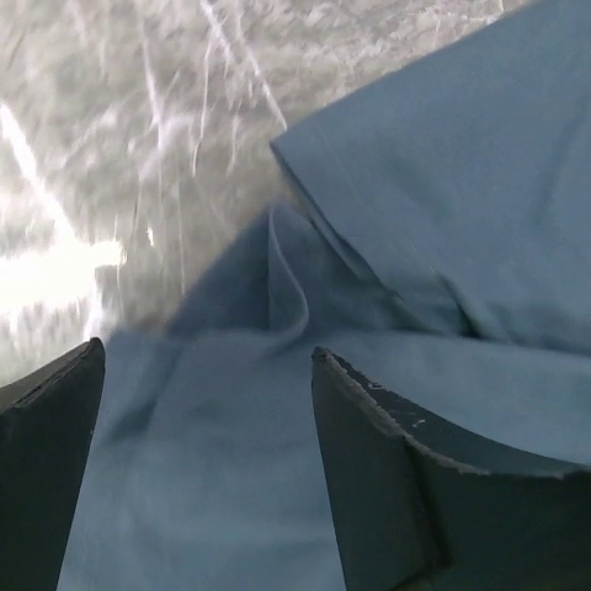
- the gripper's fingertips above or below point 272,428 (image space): Above.
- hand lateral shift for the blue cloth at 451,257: 11.3 centimeters right.
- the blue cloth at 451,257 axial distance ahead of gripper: 8.2 centimeters.
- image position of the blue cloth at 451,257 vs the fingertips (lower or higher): Higher.
